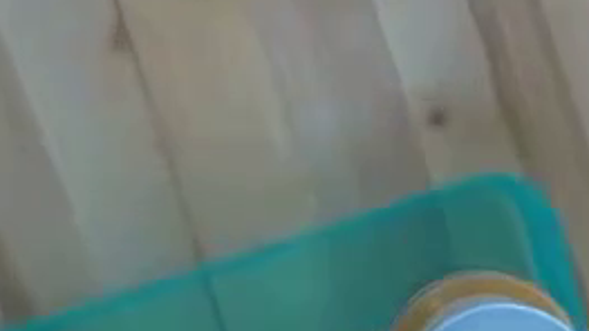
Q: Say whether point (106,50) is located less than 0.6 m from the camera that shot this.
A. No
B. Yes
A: B
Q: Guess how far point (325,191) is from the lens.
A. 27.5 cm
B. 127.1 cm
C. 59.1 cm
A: A
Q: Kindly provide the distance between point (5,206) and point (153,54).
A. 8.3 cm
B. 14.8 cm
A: A
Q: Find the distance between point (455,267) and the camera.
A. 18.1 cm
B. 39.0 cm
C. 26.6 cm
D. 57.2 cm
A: C
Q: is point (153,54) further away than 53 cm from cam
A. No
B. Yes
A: A
